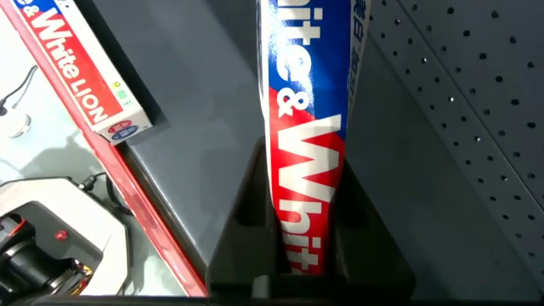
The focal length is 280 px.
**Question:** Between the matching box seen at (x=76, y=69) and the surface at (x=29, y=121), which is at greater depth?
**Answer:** the surface at (x=29, y=121)

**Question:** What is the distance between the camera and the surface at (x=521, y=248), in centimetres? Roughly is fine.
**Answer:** 32 cm

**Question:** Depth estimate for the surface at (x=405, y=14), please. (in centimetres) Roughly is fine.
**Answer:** 29 cm

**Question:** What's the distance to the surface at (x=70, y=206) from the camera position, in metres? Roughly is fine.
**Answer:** 0.84 m

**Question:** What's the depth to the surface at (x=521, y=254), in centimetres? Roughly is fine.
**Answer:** 32 cm

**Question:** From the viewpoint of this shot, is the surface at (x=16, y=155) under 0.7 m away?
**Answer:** nope

